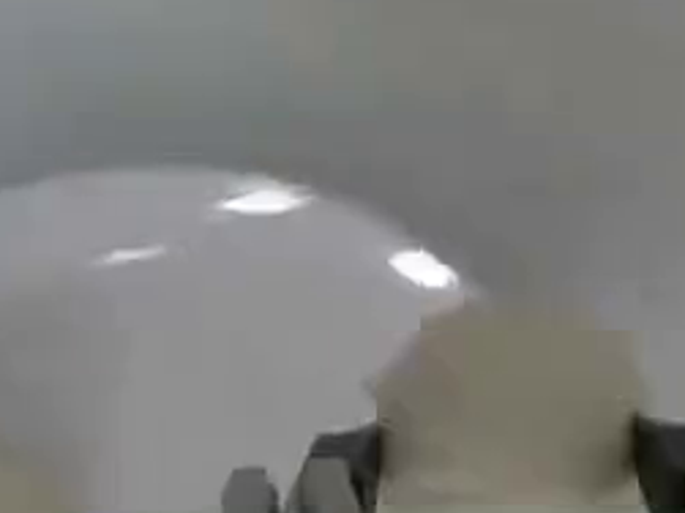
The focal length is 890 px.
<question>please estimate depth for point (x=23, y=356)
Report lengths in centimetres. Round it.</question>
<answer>about 31 cm</answer>
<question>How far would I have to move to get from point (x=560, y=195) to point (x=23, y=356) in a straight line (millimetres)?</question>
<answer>about 209 mm</answer>
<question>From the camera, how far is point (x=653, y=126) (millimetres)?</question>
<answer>about 370 mm</answer>
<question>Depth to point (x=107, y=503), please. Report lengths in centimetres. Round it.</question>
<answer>about 32 cm</answer>
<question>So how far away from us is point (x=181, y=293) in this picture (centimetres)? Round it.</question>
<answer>about 32 cm</answer>
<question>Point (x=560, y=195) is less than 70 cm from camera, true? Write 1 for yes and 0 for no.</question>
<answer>1</answer>
